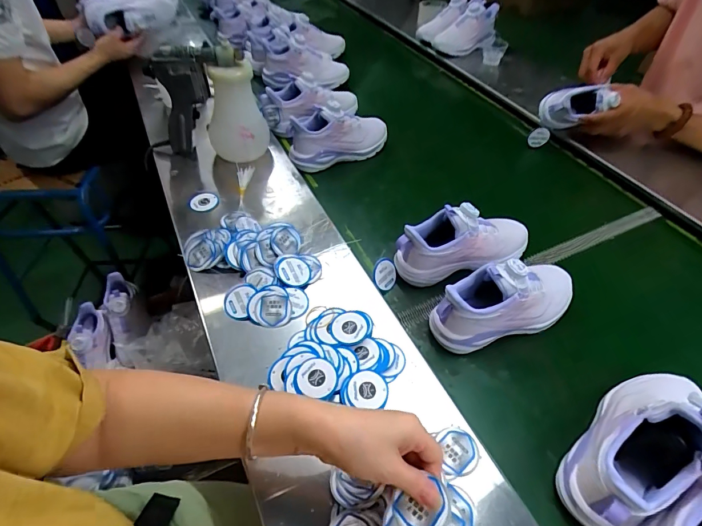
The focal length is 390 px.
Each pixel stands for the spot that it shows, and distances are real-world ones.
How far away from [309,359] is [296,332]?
5.8 cm

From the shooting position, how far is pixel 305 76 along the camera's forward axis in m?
0.77

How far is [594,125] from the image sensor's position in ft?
2.50

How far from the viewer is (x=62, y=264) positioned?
1340 millimetres

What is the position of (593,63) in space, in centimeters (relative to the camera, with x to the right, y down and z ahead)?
(48.3, -39.9, 77.4)

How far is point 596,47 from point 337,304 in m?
0.73

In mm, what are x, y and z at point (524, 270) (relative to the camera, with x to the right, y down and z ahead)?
(215, 10, 484)

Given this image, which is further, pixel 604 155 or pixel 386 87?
pixel 386 87

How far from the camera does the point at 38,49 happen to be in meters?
0.77

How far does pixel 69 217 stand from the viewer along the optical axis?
108.6 centimetres

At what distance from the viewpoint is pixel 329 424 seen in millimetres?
313

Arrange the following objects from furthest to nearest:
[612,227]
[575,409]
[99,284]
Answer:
1. [99,284]
2. [612,227]
3. [575,409]

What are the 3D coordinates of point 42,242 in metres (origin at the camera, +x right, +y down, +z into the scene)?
(-1.033, -0.068, 1.302)

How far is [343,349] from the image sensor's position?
1.574 feet

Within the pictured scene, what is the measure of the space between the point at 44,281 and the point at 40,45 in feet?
2.75

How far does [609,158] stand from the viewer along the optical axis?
2.770 ft

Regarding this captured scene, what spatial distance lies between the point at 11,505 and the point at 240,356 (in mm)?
265

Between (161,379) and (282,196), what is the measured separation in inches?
15.35

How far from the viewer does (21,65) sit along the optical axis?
2.535 ft

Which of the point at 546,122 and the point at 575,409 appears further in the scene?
the point at 546,122

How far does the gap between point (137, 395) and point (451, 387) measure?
0.35m

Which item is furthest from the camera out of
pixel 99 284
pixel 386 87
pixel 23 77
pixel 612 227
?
pixel 99 284

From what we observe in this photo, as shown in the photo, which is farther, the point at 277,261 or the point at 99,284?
the point at 99,284
